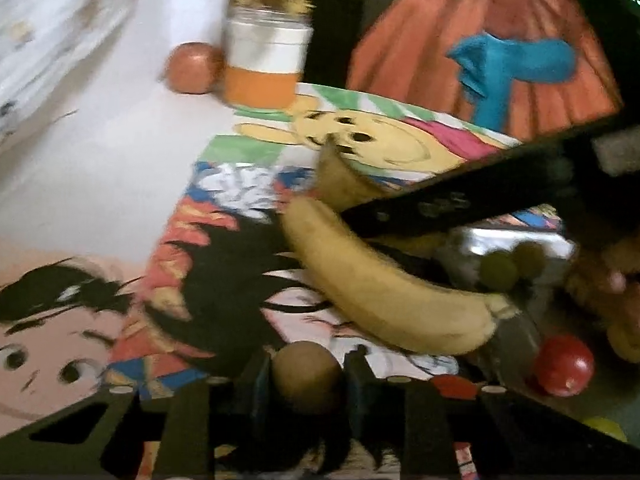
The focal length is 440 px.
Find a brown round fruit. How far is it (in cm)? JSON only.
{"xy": [307, 373], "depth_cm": 14.1}
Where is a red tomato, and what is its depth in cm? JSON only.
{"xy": [565, 362], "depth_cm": 17.3}
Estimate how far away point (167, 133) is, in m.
0.35
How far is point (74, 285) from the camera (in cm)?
19.3
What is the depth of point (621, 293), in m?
0.15
